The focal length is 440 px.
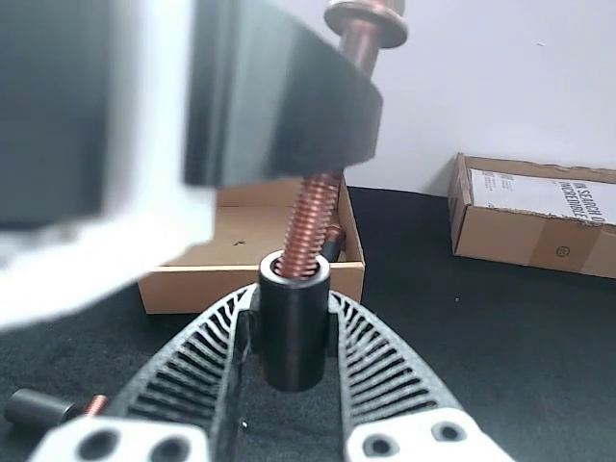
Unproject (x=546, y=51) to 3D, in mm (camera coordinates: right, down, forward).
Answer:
(218, -157, 396)

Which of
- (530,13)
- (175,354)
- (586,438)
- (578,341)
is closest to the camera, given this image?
(175,354)

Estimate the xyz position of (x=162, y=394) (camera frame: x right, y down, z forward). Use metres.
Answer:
(-0.028, 0.034, 0.087)

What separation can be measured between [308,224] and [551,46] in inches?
15.44

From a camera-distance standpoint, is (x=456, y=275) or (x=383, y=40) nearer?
(x=383, y=40)

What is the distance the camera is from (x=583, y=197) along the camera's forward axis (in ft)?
1.280

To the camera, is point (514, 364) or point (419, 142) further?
point (419, 142)

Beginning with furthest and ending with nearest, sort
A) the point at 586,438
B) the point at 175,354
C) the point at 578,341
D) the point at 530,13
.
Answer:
the point at 530,13
the point at 578,341
the point at 586,438
the point at 175,354

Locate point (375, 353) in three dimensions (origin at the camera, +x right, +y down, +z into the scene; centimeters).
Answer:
(1.6, 3.0, 10.1)

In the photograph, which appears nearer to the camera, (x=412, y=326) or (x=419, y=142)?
(x=412, y=326)

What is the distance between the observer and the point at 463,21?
15.53 inches

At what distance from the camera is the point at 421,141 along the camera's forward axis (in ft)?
1.503

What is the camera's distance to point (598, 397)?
26.1 centimetres

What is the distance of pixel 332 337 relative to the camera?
0.405 feet

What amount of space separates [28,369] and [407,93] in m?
0.390

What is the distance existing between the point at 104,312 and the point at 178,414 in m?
0.273

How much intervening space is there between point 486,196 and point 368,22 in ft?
1.090

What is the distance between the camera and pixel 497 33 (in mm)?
395

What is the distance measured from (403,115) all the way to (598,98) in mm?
177

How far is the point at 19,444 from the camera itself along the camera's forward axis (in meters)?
0.237

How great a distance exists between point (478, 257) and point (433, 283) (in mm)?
56

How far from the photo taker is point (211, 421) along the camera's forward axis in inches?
3.27

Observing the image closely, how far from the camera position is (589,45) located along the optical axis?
1.271 feet
